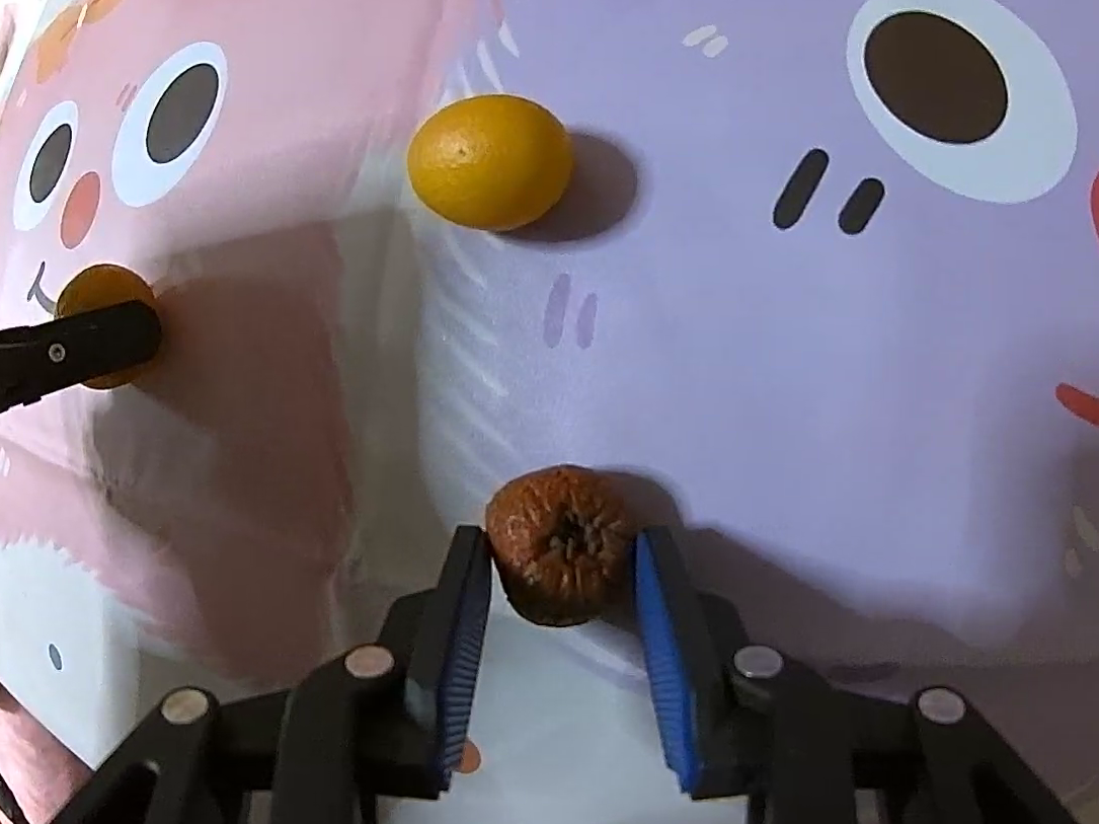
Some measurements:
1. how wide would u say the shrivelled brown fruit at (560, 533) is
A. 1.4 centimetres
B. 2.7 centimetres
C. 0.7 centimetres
B
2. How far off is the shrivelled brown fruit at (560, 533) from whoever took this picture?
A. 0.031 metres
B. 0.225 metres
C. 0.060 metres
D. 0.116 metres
D
